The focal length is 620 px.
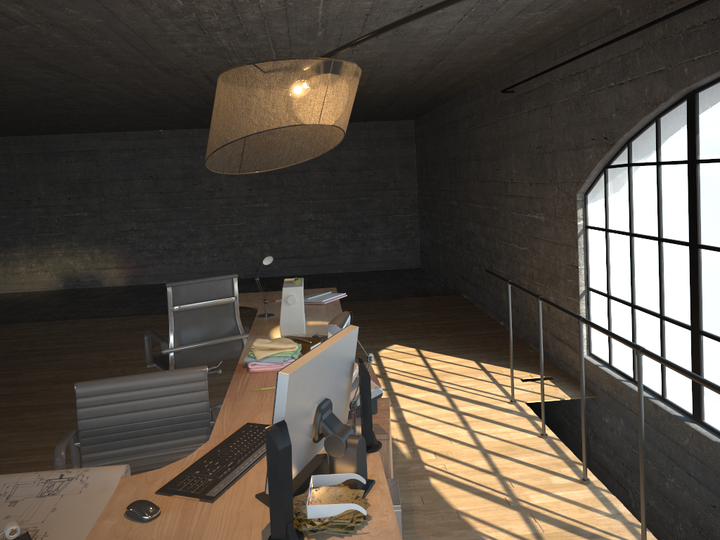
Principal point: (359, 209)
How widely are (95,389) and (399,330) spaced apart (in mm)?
4228

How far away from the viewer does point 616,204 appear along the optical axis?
24652mm

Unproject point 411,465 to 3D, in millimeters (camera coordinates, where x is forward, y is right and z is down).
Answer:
(3375, 281, 1389)

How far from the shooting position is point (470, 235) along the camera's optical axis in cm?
744

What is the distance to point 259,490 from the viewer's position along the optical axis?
5.57 ft

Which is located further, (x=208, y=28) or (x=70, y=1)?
(x=208, y=28)

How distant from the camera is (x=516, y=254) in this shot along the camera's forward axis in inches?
228

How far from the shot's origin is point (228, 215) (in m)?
10.6

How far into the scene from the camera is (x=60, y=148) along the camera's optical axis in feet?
33.9

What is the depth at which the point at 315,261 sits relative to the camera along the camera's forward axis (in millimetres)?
10787

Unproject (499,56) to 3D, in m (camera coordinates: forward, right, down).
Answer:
(5.15, 1.16, -1.27)

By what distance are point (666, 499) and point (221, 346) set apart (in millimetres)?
2692

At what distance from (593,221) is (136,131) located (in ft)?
68.3

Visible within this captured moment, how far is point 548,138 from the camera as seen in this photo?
4.87 metres

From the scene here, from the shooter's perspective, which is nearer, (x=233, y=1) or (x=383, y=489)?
(x=383, y=489)

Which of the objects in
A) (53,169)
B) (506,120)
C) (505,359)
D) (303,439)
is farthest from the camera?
(53,169)

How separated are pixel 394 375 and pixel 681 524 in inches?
85.3

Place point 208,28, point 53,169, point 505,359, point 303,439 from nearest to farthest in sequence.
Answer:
1. point 303,439
2. point 208,28
3. point 505,359
4. point 53,169

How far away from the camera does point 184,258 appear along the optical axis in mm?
10600

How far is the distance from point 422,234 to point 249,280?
3.03 meters

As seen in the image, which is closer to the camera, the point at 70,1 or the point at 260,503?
the point at 260,503

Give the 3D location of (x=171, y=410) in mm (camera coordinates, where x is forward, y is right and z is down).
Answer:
(2410, -730, 782)

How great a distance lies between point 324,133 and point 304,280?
27.6 ft
